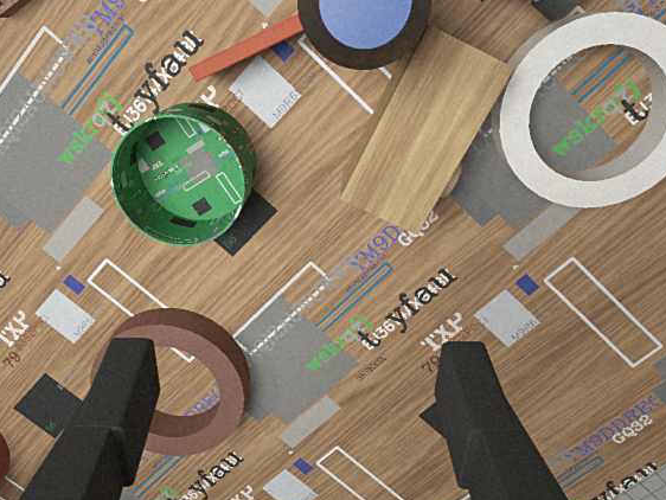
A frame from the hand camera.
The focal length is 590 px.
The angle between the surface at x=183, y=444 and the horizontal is 0 deg.
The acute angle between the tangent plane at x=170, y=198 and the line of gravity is 90 deg.
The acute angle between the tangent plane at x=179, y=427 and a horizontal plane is 90 deg.
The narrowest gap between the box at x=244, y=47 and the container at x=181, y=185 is 1.7 cm.
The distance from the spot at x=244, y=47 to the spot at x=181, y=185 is 10.4 cm.
